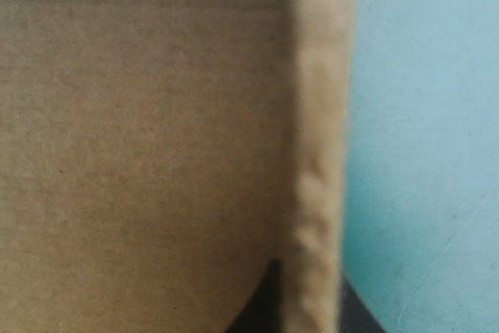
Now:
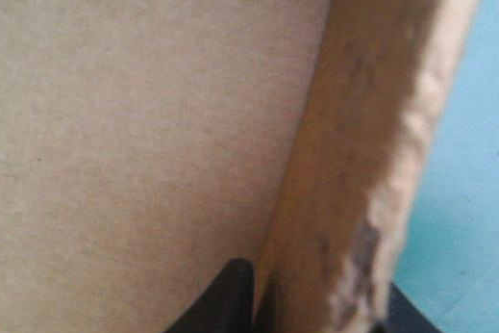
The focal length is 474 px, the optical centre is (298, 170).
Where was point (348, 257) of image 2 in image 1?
moved
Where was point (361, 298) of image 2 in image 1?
moved
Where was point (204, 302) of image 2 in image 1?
on the gripper
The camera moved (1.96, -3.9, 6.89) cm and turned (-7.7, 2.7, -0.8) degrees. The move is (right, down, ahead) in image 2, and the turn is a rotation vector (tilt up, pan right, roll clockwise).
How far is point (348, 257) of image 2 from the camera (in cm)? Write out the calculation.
Same point in image 1: it moved, so can't triangulate
Estimated depth ≈ 6.9 cm
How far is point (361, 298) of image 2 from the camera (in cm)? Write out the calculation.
Same point in image 1: it moved, so can't triangulate
Estimated depth ≈ 6.9 cm
